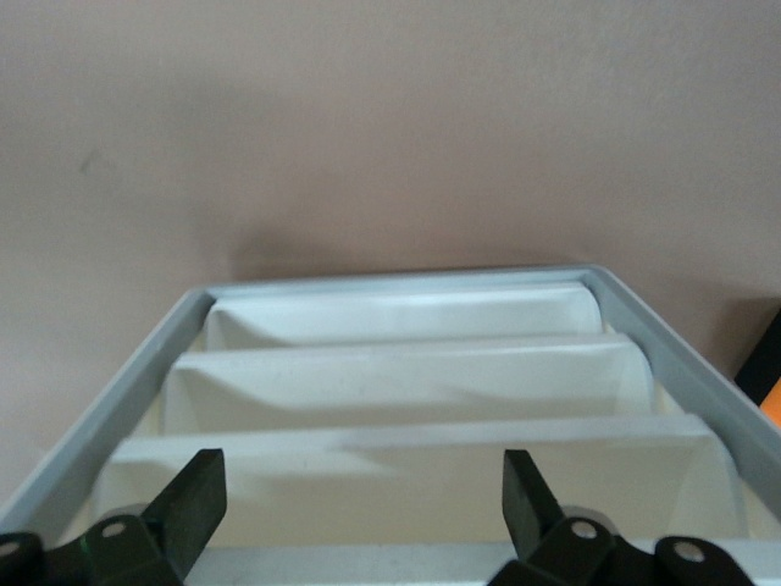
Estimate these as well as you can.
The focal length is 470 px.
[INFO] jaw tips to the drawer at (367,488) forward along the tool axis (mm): 34
